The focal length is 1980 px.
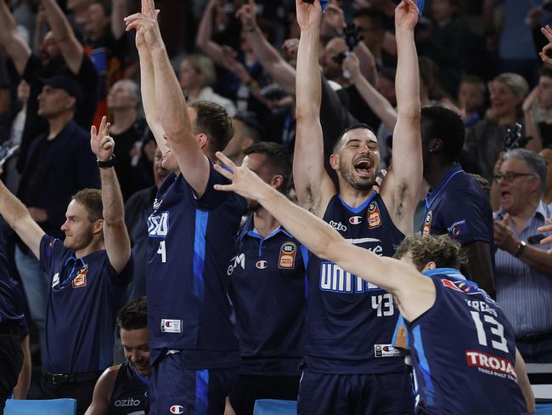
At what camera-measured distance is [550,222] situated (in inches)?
464

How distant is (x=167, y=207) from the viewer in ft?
38.0

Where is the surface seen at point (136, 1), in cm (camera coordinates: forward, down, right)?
(2750, -286, -194)

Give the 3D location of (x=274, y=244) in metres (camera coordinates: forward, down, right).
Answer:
(14.20, 0.27, -0.01)

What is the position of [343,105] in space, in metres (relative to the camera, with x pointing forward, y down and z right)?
(17.56, -0.90, 0.60)

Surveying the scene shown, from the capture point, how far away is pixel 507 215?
15187mm

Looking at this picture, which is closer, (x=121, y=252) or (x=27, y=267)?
(x=121, y=252)

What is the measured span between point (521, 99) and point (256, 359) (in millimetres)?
6554

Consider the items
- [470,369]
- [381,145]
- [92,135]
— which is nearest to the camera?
[470,369]

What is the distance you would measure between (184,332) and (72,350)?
284cm

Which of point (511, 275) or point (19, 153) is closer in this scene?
point (511, 275)

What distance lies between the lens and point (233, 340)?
1136 centimetres

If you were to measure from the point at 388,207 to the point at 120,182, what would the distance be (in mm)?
8350

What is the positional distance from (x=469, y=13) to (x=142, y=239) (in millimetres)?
10993

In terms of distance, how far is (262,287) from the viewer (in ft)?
45.7

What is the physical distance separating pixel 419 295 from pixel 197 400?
5.84 feet

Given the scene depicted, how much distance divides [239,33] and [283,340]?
42.8 ft

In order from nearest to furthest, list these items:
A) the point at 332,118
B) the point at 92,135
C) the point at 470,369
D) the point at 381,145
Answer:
the point at 470,369 < the point at 92,135 < the point at 332,118 < the point at 381,145

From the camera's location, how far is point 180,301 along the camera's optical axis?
441 inches

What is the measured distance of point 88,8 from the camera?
25672 millimetres

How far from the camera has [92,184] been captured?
61.1ft

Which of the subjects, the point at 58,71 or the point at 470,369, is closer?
the point at 470,369

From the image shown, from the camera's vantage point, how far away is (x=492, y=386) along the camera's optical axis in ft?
31.5
